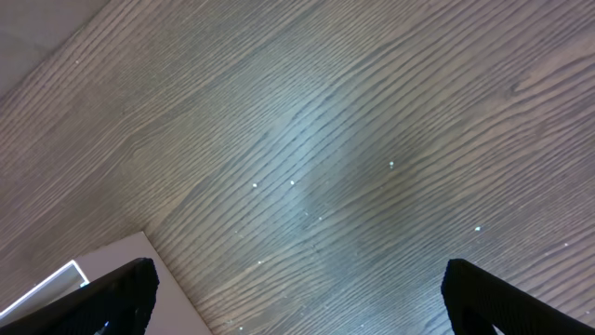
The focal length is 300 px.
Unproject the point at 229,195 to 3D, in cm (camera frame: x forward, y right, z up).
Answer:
(36.6, -7.9, -3.6)

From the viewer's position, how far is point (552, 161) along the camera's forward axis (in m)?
0.315

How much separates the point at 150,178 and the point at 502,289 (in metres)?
0.386

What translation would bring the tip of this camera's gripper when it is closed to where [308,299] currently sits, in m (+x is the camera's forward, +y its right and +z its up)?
(0.263, 0.016, -0.123)

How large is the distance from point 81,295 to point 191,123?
320mm

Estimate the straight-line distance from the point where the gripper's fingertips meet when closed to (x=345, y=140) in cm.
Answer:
26.3

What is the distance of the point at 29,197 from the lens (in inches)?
15.94

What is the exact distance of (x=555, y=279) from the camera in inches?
12.59

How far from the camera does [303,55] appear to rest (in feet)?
1.133

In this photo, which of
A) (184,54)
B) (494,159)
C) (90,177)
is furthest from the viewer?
(90,177)

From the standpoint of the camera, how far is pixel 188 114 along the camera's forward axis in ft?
1.207

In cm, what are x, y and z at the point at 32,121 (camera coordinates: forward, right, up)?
(39.9, -35.1, 6.0)

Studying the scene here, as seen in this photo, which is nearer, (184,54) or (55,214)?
(184,54)

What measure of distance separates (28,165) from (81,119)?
102mm

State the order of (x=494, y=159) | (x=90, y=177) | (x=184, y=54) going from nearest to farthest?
1. (x=494, y=159)
2. (x=184, y=54)
3. (x=90, y=177)

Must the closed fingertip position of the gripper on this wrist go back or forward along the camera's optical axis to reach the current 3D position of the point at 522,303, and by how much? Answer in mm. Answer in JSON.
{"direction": "back", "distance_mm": 31}

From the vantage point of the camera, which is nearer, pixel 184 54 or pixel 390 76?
pixel 390 76

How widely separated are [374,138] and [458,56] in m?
0.125

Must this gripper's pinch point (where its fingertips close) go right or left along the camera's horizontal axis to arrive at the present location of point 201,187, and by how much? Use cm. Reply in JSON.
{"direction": "left", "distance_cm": 11.5}

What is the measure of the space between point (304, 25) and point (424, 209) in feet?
0.815

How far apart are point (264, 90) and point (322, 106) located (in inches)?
2.77

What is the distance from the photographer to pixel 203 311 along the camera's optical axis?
0.378 m

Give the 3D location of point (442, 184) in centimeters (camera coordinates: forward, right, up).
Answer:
(33.1, 16.2, -2.0)

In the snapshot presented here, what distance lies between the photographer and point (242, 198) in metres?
0.364

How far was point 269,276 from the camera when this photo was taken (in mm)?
363

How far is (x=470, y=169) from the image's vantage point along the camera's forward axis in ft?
1.071

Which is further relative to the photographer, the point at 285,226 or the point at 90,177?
the point at 90,177
